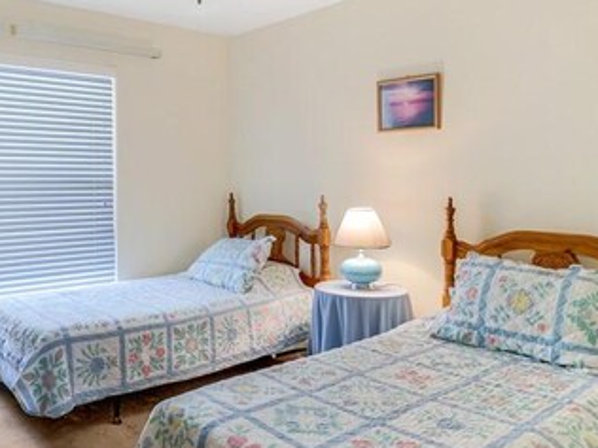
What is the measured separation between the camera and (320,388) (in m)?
2.14

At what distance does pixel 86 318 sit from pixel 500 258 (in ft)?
7.34

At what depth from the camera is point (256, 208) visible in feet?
14.8

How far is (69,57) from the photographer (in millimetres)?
3529

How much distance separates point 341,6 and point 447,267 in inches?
74.0

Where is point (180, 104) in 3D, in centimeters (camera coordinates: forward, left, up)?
(428, 97, 97)

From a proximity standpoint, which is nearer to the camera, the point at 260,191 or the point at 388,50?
the point at 388,50

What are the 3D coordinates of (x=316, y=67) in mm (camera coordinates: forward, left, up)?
(3995, -104, 1139)

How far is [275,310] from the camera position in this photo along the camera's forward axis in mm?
3685

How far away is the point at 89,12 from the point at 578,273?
3.30m

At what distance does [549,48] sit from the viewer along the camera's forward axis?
305 cm

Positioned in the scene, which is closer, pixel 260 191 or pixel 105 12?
pixel 105 12

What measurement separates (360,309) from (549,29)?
1.75 meters

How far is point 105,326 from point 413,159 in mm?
2103

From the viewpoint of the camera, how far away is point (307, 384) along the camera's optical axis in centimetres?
217

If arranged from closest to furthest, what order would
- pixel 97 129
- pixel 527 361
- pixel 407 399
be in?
pixel 407 399 < pixel 527 361 < pixel 97 129

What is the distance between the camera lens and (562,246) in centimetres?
301

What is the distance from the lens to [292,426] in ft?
5.94

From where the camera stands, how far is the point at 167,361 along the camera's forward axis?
10.2 ft

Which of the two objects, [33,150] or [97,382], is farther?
[33,150]

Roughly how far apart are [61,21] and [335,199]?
7.53 ft

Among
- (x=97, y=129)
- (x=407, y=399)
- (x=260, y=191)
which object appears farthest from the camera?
(x=260, y=191)

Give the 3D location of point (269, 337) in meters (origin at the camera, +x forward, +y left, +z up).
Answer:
(3.64, 0.22, -0.73)
